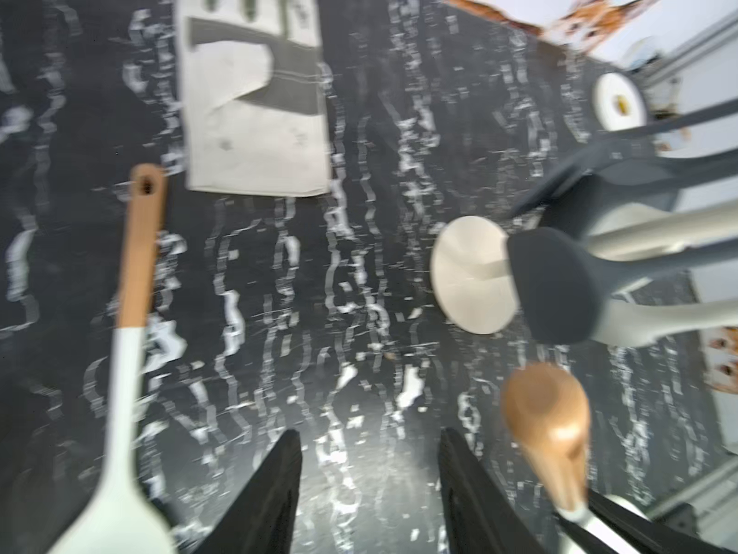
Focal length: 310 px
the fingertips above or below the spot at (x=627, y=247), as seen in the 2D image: Below.
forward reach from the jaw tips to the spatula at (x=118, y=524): 5.6 centimeters.
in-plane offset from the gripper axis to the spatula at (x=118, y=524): 17.8 centimeters to the left and 16.0 centimeters down.
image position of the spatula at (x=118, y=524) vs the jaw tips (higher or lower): Lower.
